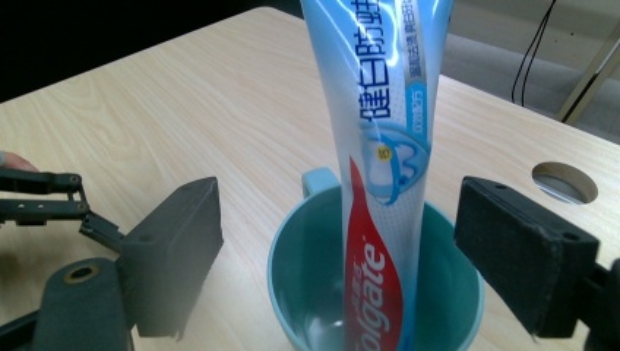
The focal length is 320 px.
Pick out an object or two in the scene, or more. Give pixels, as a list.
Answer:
- red band (376, 288)

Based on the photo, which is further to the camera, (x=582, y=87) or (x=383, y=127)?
(x=582, y=87)

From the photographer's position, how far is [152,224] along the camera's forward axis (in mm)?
71

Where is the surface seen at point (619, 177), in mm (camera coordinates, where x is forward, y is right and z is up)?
(280, 274, -2)

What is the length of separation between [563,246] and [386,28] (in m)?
0.08

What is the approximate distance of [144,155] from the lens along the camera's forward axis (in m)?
0.34

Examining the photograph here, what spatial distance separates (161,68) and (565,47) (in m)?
1.43

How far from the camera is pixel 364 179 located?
12.1cm

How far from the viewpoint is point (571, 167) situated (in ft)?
0.96

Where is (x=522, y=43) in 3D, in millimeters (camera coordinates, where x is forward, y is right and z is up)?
(1278, 864, 535)

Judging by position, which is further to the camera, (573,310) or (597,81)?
(597,81)

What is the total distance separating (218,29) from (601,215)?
567 millimetres

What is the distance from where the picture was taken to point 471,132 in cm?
33.2

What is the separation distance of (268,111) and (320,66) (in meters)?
0.26

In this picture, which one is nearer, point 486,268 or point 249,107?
point 486,268

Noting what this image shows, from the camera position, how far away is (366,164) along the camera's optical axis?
0.12 metres

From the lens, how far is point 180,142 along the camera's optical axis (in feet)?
1.15

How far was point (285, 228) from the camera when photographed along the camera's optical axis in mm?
147
